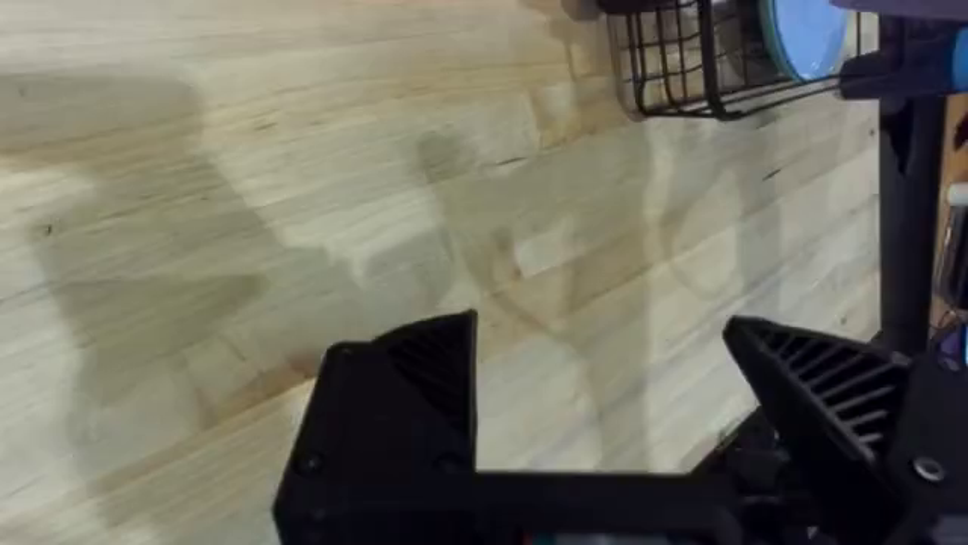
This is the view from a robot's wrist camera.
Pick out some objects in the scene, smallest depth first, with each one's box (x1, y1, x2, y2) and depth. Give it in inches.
black wire basket: [599, 0, 877, 121], 20.4 in
blue round lid: [761, 0, 849, 80], 24.2 in

